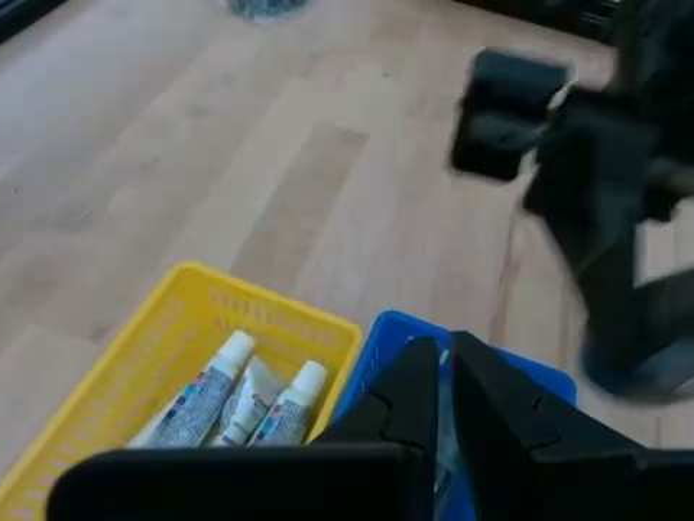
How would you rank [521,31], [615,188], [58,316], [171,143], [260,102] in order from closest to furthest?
[615,188]
[58,316]
[171,143]
[260,102]
[521,31]

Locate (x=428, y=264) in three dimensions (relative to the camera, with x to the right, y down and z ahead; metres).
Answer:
(0.062, 0.003, 0.349)

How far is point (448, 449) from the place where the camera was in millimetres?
235

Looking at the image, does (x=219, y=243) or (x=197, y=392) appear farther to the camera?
(x=219, y=243)

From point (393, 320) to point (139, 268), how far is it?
188 mm

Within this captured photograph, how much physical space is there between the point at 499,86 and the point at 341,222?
0.724 ft

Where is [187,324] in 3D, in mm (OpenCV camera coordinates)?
(-94, 38, 290)

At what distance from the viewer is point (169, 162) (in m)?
0.395

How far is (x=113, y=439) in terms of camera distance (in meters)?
0.259

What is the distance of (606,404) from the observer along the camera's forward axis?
0.956 ft

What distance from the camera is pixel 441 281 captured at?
340 mm

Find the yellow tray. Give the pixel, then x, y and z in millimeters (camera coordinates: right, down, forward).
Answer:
(162, 361), at (-104, 57, 278)

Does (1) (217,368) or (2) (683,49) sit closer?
(2) (683,49)

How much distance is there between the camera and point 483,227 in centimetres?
37.1

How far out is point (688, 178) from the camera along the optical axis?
0.159 metres

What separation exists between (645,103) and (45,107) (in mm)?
456

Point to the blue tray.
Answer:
(408, 336)

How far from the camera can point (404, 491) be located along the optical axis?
0.036 metres

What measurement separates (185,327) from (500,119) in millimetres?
216
